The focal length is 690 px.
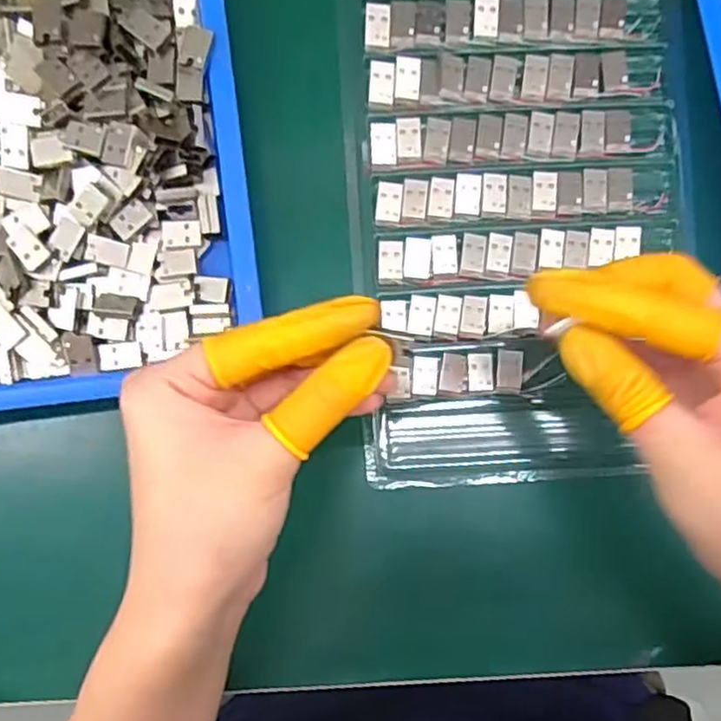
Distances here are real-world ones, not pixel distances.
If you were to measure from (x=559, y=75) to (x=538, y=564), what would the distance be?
25.4 centimetres

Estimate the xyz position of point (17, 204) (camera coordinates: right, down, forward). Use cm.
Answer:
(-15.0, -6.6, 33.8)

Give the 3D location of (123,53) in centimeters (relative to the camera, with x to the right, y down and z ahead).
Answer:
(-9.9, -12.8, 33.4)

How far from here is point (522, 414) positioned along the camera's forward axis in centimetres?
32.6

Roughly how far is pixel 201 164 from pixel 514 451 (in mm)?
196

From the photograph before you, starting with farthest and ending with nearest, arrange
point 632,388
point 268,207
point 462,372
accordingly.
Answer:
point 268,207, point 462,372, point 632,388

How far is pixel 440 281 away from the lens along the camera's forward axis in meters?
0.34

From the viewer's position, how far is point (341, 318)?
9.54 inches

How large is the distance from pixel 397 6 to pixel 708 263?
194 millimetres

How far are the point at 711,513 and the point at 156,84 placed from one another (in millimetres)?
291

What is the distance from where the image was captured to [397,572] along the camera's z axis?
379mm

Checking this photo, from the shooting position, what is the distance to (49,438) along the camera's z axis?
35.3 cm

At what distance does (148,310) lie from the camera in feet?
1.11

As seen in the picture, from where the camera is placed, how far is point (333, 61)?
364mm

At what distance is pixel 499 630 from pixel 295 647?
0.11 metres

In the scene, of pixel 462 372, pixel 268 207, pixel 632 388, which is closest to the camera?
pixel 632 388

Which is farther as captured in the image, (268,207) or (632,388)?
(268,207)

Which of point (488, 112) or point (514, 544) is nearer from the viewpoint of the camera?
point (488, 112)

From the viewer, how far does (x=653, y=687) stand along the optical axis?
19.13 inches

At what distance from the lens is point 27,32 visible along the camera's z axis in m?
0.34

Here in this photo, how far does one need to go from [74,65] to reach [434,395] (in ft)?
0.69

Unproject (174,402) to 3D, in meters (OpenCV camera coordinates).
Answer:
(-0.061, 0.016, 0.236)
